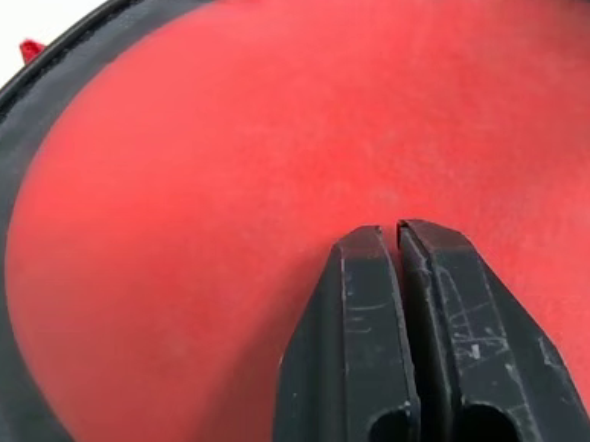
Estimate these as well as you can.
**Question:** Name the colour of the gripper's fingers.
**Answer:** Black or very dark grey

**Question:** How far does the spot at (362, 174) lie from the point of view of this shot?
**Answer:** 0.119 meters

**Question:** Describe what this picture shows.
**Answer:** A dark, scuffed two-fingered gripper is held over a large, smooth red surface with a curved black border.

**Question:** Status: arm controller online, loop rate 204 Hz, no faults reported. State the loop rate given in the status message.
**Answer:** 204 Hz

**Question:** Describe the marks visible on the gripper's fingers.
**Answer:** The fingers have pale scratches and scuff marks on their surfaces.

